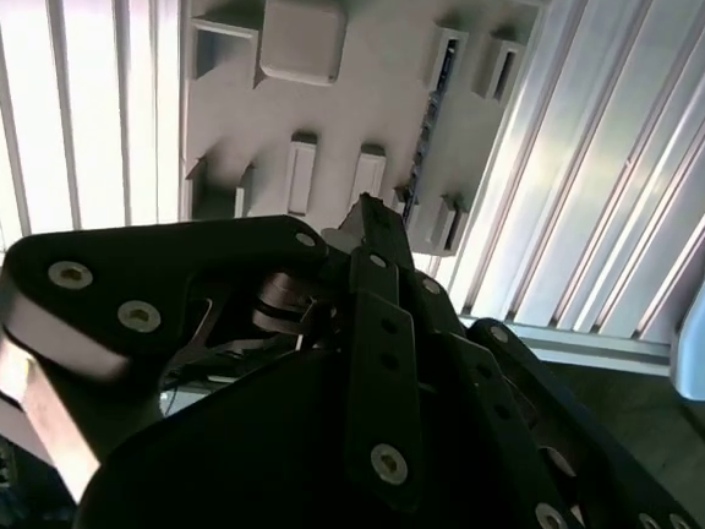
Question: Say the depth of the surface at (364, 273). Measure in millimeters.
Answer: The depth is 116 millimeters.

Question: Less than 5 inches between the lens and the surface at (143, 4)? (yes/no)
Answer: no

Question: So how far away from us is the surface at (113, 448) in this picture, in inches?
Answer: The depth is 2.6 inches.

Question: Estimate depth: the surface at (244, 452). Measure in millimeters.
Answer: It's 66 millimeters away.

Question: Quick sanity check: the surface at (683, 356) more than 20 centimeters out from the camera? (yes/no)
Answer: yes

